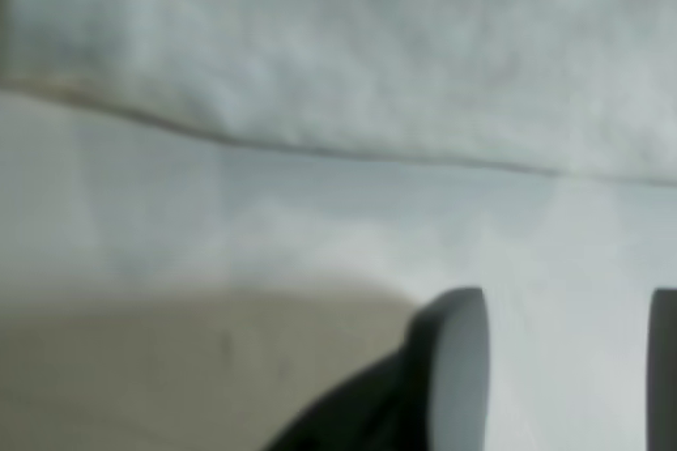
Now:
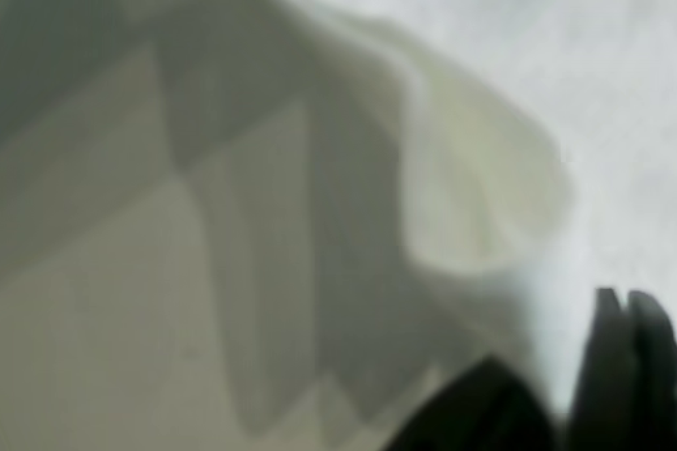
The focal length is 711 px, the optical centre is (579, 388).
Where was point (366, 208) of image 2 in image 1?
out of view
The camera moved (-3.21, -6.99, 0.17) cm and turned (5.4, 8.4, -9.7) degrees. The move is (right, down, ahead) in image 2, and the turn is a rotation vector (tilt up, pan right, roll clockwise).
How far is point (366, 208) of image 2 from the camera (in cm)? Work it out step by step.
Match in image 1: out of view, so can't triangulate
Estimated depth ~ 11.7 cm
